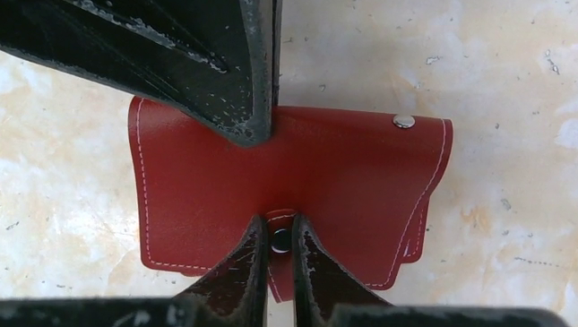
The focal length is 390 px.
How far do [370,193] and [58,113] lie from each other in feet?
0.411

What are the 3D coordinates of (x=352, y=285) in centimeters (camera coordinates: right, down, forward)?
(1.4, 2.6, 8.3)

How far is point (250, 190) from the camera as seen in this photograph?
0.461 feet

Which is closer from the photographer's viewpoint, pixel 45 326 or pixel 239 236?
pixel 45 326

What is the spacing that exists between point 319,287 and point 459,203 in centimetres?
11.0

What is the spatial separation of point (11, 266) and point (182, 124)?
0.104 metres

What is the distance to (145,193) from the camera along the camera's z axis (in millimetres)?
144

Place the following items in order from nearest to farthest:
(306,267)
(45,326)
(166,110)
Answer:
(45,326)
(306,267)
(166,110)

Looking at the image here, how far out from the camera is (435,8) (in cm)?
15.5

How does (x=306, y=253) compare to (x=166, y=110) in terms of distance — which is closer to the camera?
(x=306, y=253)

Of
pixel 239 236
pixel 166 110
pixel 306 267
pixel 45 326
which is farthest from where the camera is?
pixel 239 236

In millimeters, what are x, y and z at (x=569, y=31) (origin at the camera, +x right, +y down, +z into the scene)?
(116, -55, 159)

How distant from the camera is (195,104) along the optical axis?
0.364 ft

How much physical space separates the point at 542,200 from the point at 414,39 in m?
0.091

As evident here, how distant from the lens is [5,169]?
156mm

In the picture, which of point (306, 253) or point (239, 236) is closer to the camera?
point (306, 253)

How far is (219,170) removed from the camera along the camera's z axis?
0.451 feet

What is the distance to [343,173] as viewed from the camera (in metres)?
0.135

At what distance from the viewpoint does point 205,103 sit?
0.110 metres

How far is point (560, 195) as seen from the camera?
0.168m

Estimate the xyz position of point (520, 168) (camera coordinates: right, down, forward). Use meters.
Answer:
(0.100, 0.002, 0.166)

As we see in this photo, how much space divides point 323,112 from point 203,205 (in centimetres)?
5.6

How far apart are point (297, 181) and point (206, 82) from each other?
51 mm
